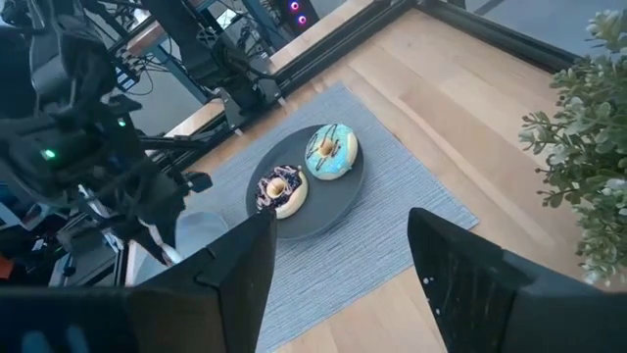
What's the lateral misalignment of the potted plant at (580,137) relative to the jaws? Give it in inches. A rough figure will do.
5 inches to the right
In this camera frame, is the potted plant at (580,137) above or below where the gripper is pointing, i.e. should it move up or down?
up
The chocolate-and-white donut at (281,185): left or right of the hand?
left
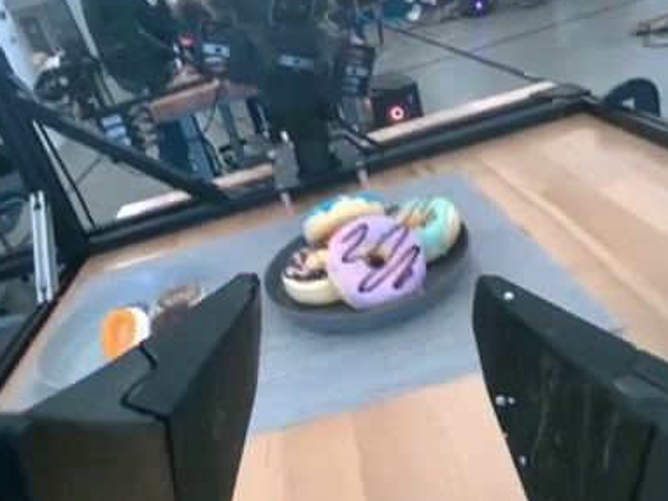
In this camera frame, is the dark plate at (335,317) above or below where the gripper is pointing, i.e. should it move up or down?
down
